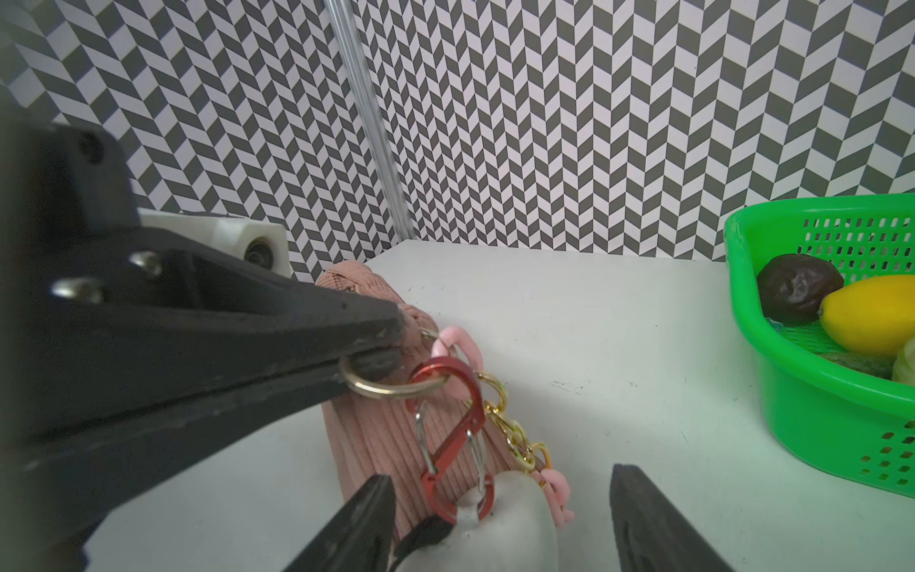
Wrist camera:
Determine the left-right offset of the basket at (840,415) from the fingertips.
(A) 18.8cm right
(B) 18.8cm left
-> A
how much further forward from fingertips to the basket
(A) 6.2cm
(B) 11.2cm
-> A
